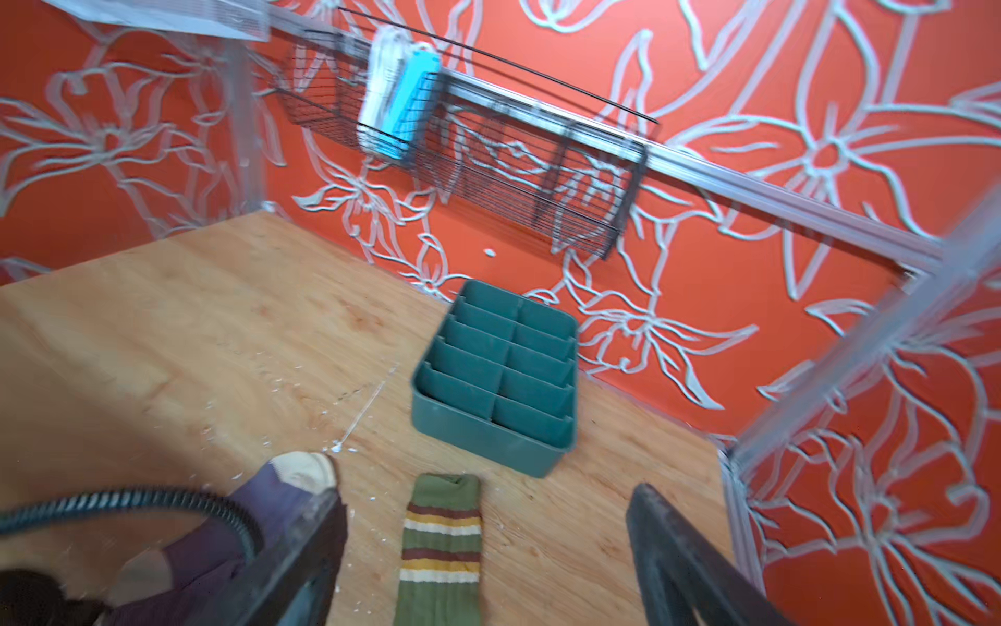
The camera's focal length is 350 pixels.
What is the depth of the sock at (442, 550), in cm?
39.5
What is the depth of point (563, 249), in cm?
64.4
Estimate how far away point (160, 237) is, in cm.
74.2
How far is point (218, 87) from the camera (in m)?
0.737
